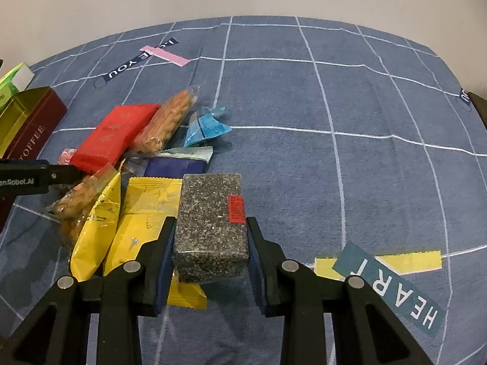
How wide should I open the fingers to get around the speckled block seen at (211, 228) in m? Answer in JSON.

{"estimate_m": 0.033}

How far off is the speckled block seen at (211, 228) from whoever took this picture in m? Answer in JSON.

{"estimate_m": 0.103}

